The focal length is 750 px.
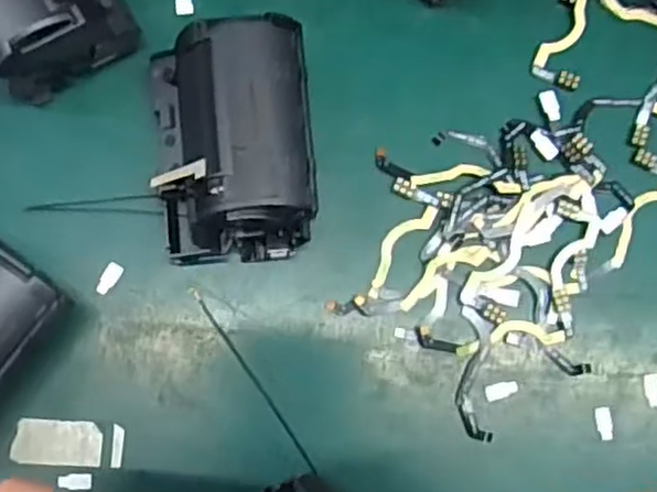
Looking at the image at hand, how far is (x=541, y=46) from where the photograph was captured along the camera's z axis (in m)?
0.284

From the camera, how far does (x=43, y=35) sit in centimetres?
22.7

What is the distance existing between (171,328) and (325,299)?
5.4 cm

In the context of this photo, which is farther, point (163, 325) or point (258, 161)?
point (163, 325)

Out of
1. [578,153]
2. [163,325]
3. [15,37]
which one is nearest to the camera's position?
[15,37]

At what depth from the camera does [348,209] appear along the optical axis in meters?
0.266

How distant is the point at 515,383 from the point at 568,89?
10.8 centimetres

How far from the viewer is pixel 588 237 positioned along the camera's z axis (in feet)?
0.892

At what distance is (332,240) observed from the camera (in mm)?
264

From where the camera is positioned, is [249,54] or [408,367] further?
[408,367]

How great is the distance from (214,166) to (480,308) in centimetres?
10.6

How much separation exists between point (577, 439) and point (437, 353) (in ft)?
0.188

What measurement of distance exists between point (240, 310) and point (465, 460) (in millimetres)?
93

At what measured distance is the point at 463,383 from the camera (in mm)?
261

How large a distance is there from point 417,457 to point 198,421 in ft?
0.249

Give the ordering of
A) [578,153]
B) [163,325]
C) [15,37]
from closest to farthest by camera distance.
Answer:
[15,37], [163,325], [578,153]

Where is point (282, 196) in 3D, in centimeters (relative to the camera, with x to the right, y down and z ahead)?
(-1.4, -1.4, 22.3)

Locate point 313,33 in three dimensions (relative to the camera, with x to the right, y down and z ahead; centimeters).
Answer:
(-0.6, -7.6, 27.7)

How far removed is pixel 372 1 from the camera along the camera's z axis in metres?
0.282

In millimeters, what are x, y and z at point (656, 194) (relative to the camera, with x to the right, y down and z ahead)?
(117, -18, 280)

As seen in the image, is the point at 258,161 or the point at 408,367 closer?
the point at 258,161

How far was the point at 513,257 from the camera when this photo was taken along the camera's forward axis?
0.267m

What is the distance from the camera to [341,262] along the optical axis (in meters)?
0.263
